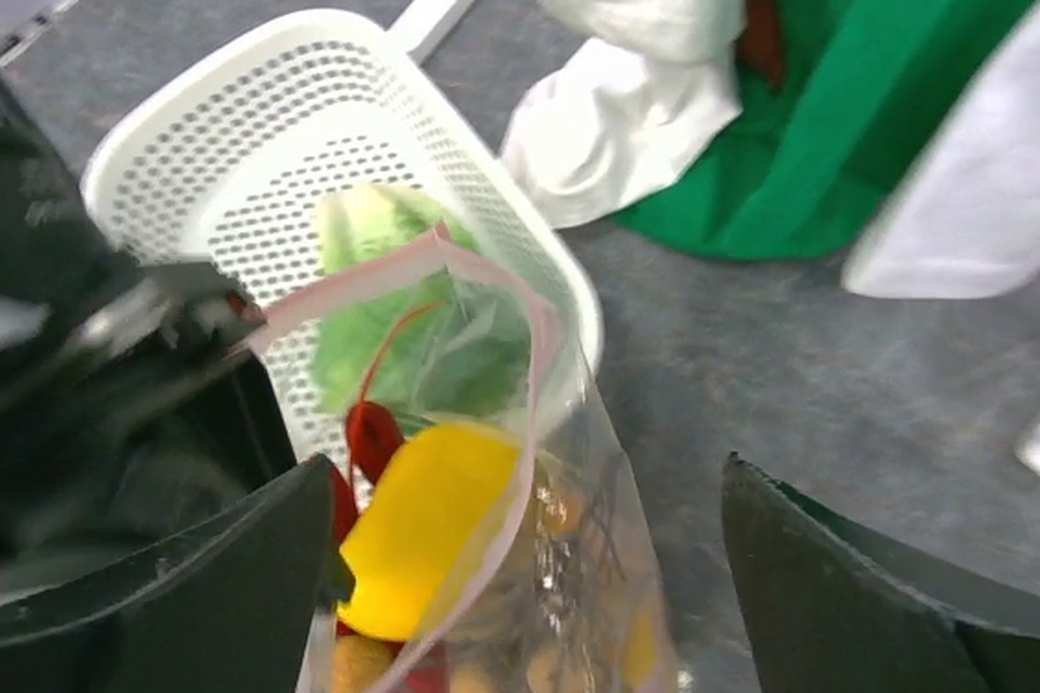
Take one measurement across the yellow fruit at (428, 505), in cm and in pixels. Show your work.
Actual size ≈ 9.5 cm
Endpoints: (351, 627), (478, 428)
Size in the image = √((478 − 351)² + (627 − 428)²) = 236 px
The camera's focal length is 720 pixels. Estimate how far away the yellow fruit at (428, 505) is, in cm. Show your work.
Distance from the camera = focal length × actual size / size in the image = 720 × 9.5 / 236 = 29.0 cm
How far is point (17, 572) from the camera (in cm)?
12.1
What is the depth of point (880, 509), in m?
0.439
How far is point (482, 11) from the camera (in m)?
0.582
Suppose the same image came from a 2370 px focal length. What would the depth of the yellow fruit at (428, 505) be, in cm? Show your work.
Distance from the camera = focal length × actual size / size in the image = 2370 × 9.5 / 236 = 95.4 cm
